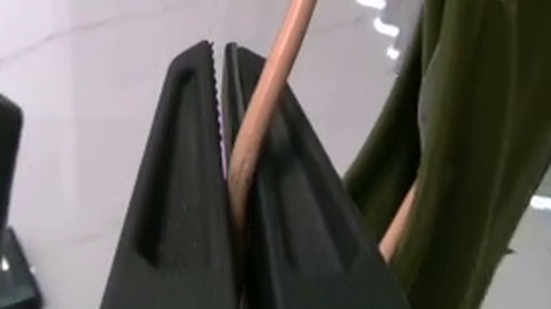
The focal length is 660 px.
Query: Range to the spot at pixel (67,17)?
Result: About 86.1 inches from the camera.
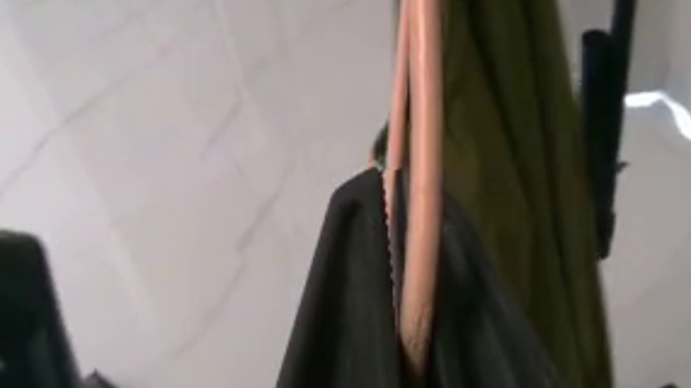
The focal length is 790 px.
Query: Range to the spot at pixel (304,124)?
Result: About 76.7 inches from the camera.
